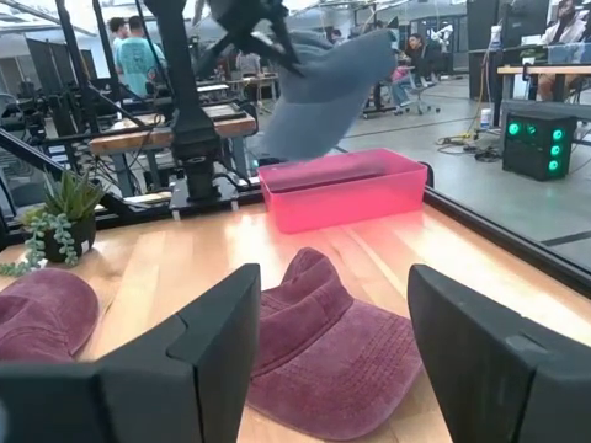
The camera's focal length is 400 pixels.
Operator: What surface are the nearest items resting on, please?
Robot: A light wooden tabletop
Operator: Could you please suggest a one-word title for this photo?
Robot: Robotics
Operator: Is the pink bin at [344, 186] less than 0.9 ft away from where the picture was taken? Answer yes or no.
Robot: no
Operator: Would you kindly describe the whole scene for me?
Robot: Two dark red fabric items that look like hats lie on a light wooden tabletop, with a pink bin and a potted succulent behind them. A blue-grey item is held up above the bin by a dark robot arm, and black gripper fingers are in the foreground. Behind the table is a large, busy workspace with people, desks and equipment.
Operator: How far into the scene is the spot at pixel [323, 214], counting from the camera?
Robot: 2.0 ft
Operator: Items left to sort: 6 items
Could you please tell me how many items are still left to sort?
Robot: There are 6 items left to sort.
